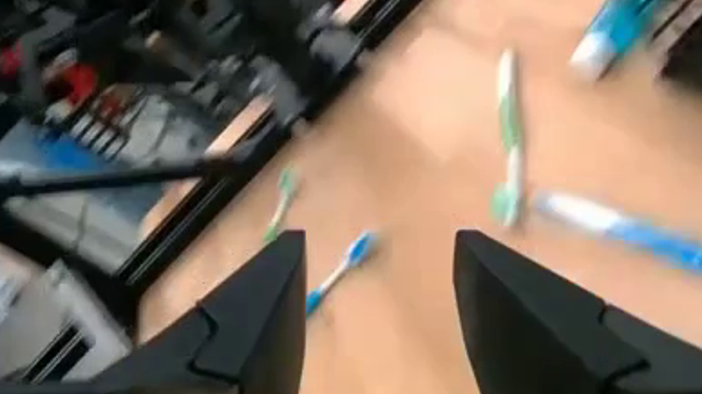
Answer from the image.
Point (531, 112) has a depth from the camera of 43.1 cm.
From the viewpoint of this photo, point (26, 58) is 38.3 cm away.
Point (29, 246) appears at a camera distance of 66.0 cm.
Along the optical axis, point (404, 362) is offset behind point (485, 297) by 29.2 cm.
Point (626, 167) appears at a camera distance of 34.9 cm.
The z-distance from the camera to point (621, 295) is 30.9 cm.
